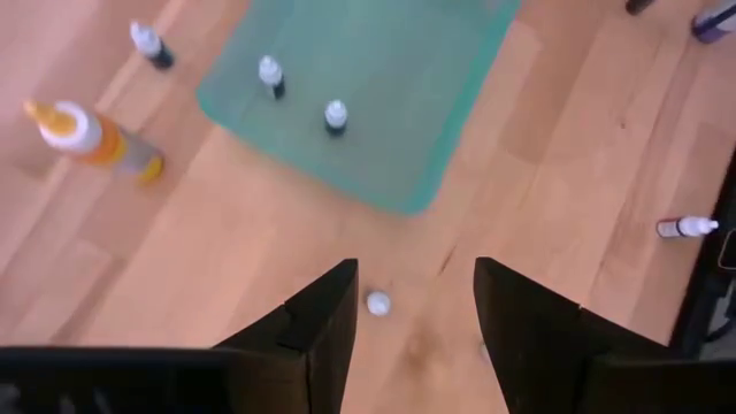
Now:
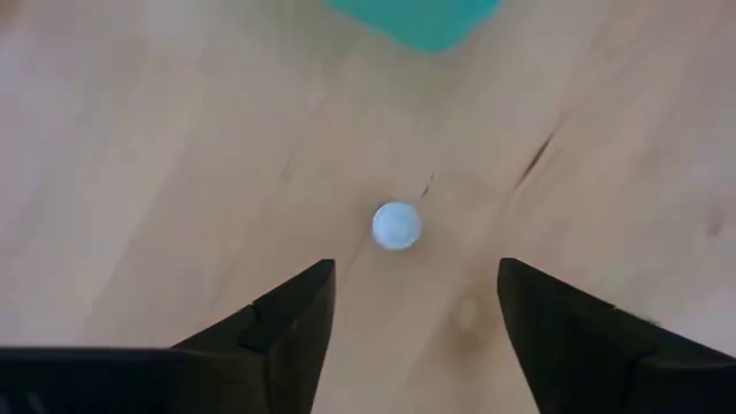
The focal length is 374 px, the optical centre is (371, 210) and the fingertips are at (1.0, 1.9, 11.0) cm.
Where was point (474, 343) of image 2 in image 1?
[420, 364]
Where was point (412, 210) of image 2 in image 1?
[385, 294]
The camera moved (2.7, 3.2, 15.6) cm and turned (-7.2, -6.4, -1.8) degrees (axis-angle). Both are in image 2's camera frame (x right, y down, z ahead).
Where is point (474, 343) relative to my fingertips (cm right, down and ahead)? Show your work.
Same point in image 1: (420, 364)
Lens distortion: small
Corrected for the turn = (420, 364) rotated by (7.2, 6.4, 1.8) degrees = (456, 316)
Parallax in y = 316 - 343 = -27 px
Pixels from centre = 316 - 210 = 106 px
Depth = (focal length * move down - pixels from centre * move ahead) / parallax = (374 * 3.2 - 106 * 15.6) / (-27) = (1196.8 - 1653.6) / (-27) = -456.8 / (-27) = 16.9 cm
Right of the camera = (x - centre x) * depth / focal length = (474 - 371) * 16.9 / 374 = 4.7 cm
Down from the camera = (y - centre y) * depth / focal length = (343 - 210) * 16.9 / 374 = 6.0 cm
Offset = (right, down, depth) - fingertips = (4.7, 6.0, 16.9) - (1.0, 1.9, 11.0) = (3.7, 4.1, 5.9) cm
Would the fingertips close on that exact spot? no
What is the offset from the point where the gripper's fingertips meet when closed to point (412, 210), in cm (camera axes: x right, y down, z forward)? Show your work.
Same point in image 1: (385, 294)
Lens distortion: small
Corrected for the turn = (385, 294) rotated by (7.2, 6.4, 1.8) degrees = (425, 247)
Parallax in y = 247 - 210 = 37 px
Pixels from centre = 247 - 210 = 37 px
Depth = (focal length * move down - pixels from centre * move ahead) / parallax = (374 * 3.2 - 37 * 15.6) / 37 = (1196.8 - 577.2) / 37 = 619.6 / 37 = 16.7 cm
Right of the camera = (x - centre x) * depth / focal length = (412 - 371) * 16.7 / 374 = 1.8 cm
Down from the camera = (y - centre y) * depth / focal length = (210 - 210) * 16.7 / 374 = 0.0 cm
Offset = (right, down, depth) - fingertips = (1.8, 0.0, 16.7) - (1.0, 1.9, 11.0) = (0.8, -1.9, 5.7) cm
Would the fingertips close on that exact spot? no
